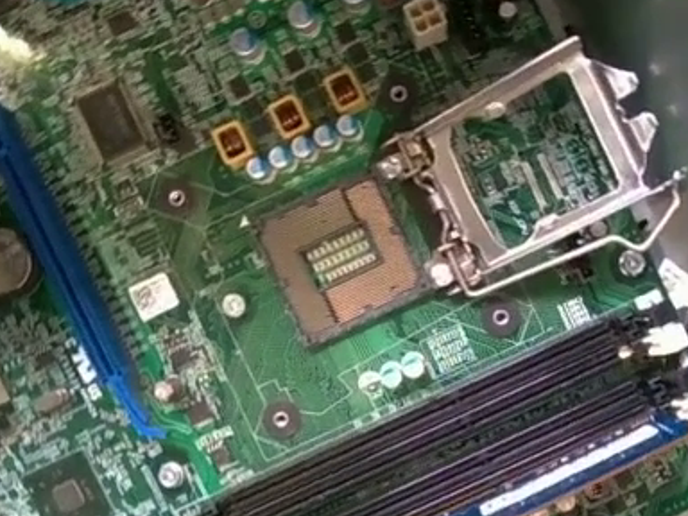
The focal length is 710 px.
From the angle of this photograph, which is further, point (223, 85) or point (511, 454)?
point (223, 85)

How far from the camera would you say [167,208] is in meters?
0.23

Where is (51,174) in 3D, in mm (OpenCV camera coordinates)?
(-90, -25, 233)

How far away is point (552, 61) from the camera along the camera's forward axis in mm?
195

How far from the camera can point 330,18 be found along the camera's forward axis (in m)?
0.23

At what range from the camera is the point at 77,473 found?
0.23 m

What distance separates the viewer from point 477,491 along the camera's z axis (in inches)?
8.10

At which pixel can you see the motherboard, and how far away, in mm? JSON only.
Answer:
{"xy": [276, 344], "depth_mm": 222}

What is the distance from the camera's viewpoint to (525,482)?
0.638 feet

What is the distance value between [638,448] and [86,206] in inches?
7.03

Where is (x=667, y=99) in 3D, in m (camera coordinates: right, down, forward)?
(0.082, -0.041, 0.177)

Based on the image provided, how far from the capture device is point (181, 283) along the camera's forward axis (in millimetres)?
226

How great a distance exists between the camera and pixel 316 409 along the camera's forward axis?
0.22 meters

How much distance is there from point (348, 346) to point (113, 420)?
0.08m

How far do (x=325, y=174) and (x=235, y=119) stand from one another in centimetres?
3.2

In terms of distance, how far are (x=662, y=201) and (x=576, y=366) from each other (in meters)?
0.06
